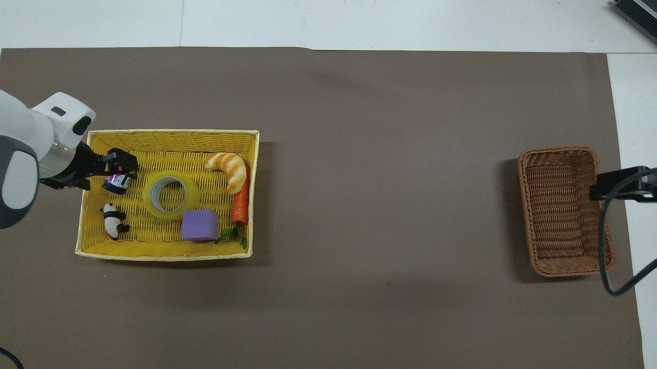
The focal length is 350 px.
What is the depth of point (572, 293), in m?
0.85
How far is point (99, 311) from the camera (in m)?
0.82
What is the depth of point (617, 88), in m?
0.93
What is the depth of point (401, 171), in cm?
89.0
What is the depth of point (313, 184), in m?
0.88
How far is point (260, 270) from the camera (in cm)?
85.3
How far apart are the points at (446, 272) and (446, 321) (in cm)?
11.4
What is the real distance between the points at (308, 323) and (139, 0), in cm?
95.5
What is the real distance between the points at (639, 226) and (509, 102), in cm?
44.3
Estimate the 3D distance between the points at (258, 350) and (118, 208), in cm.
47.5
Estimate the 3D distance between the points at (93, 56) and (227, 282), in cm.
69.0
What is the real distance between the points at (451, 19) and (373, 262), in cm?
68.4
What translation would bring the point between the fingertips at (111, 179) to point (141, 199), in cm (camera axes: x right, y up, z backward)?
-1.2, -4.5, -13.8
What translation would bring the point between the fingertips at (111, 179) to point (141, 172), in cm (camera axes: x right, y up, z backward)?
-2.1, 2.0, -15.3
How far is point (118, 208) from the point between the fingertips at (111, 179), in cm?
16.7
